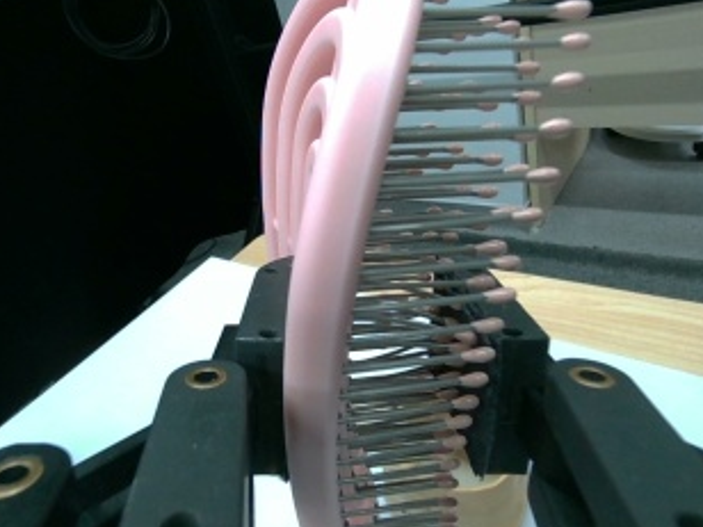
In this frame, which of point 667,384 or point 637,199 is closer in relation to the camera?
point 667,384

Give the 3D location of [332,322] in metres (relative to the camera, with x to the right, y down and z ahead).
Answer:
(-0.002, 0.007, 0.062)

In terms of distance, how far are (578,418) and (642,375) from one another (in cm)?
33.7

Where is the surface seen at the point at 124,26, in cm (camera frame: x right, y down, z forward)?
(-60.5, -63.3, 128.8)

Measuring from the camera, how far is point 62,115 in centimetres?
119.0

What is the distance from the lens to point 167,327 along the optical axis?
530mm

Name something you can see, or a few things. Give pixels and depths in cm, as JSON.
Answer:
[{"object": "brush", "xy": [327, 222], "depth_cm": 5.9}]

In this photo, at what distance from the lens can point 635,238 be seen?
143.6cm

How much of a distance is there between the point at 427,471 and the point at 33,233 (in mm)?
1329

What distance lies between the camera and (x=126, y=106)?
1339mm

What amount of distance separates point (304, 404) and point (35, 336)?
1.406 m

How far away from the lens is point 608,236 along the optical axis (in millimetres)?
1472

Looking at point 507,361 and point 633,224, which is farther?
point 633,224

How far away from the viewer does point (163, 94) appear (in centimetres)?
140.6

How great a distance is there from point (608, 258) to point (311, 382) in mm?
1510

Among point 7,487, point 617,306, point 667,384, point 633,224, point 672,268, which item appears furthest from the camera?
point 633,224

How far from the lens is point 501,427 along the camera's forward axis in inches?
3.21

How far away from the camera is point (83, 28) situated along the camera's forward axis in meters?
1.210
